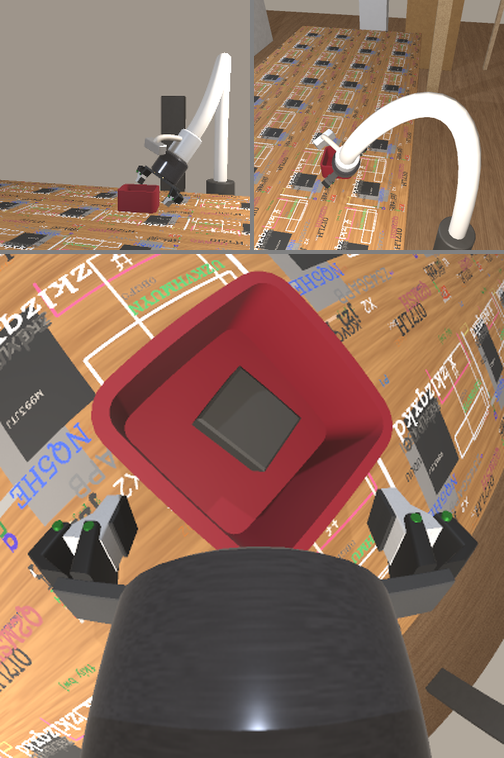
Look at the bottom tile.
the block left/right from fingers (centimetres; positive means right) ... -0.2
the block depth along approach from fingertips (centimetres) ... 2.6
